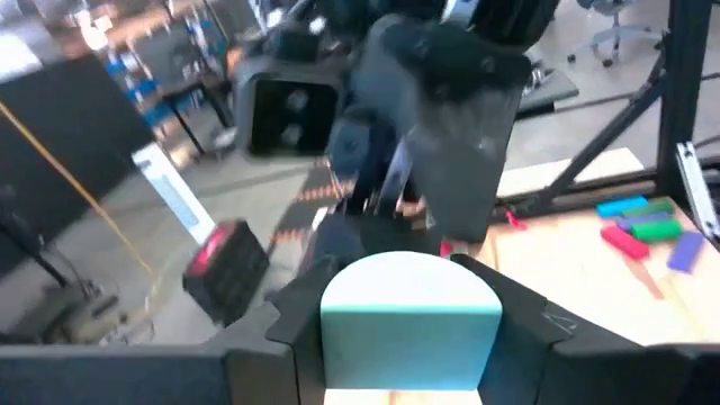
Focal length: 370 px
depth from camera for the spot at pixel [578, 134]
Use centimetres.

approx. 245.4 cm

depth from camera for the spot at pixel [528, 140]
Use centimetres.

approx. 262.2 cm

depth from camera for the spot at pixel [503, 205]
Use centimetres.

approx. 76.5 cm

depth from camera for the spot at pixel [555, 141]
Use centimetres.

approx. 248.9 cm

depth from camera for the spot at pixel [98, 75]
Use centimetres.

approx. 414.9 cm

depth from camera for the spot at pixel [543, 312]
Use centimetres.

approx. 6.9 cm

